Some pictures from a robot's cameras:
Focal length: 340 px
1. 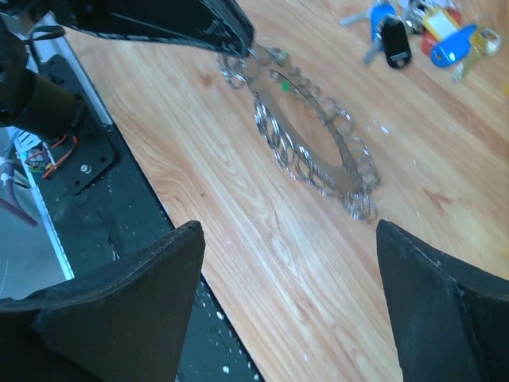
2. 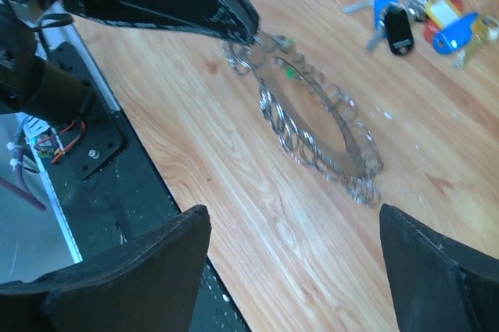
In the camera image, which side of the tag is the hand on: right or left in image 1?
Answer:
left
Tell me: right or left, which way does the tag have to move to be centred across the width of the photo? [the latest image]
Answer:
left
